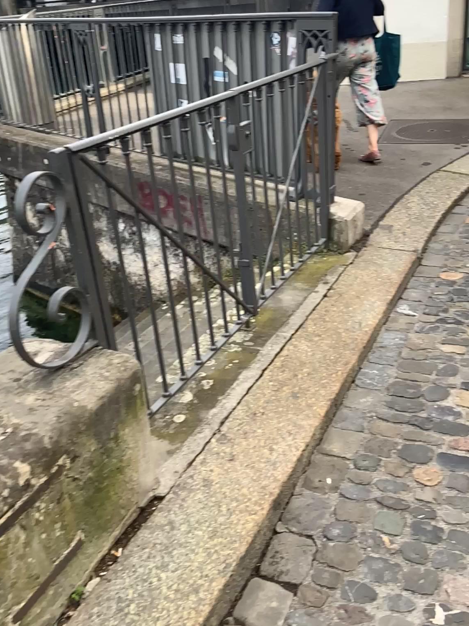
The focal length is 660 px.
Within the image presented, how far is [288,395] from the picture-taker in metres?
2.46

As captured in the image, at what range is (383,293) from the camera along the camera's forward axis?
10.3ft

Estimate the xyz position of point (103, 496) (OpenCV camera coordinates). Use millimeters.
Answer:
(-354, 495, 1802)

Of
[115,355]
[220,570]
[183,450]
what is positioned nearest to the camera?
[220,570]

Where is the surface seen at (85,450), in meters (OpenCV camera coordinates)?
(-0.37, 0.34, 1.66)

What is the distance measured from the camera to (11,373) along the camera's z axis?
1.82 metres

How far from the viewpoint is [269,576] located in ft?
5.98

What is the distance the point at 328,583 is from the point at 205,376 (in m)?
1.01

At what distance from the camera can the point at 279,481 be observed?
6.75 feet

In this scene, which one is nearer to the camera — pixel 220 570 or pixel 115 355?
pixel 220 570

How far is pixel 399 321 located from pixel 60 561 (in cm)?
184

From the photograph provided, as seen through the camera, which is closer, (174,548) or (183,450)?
(174,548)

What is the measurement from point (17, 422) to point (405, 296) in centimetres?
209

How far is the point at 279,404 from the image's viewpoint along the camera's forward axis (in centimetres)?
241

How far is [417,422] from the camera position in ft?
7.66

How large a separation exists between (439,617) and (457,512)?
1.20 ft

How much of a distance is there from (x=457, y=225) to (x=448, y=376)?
165 cm

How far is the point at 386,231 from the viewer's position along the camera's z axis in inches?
151

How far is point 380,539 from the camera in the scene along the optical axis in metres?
1.90

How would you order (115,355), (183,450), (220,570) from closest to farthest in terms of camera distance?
1. (220,570)
2. (115,355)
3. (183,450)

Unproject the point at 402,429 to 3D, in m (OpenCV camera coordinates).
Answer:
(0.58, 0.40, 2.31)

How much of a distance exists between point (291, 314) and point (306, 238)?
992mm
